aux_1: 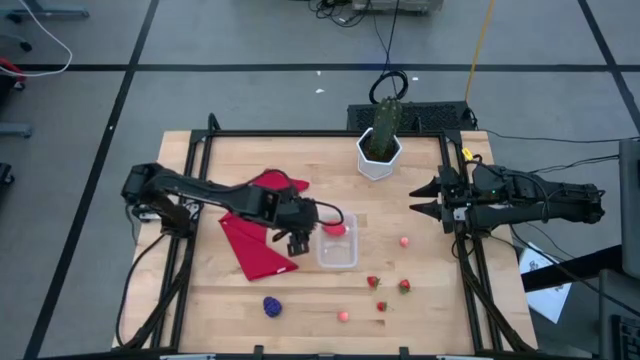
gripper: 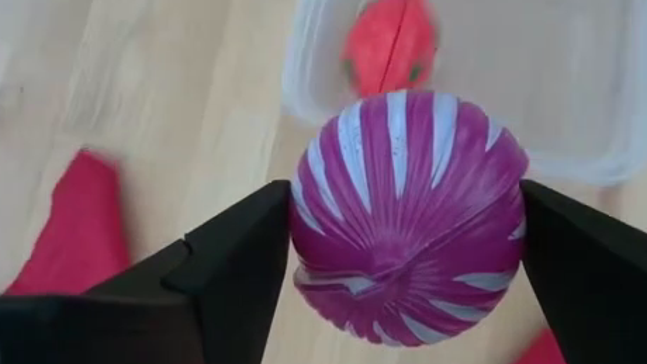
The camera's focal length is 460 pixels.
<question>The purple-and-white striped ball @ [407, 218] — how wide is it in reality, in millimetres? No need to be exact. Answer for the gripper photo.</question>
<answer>48 mm wide.</answer>
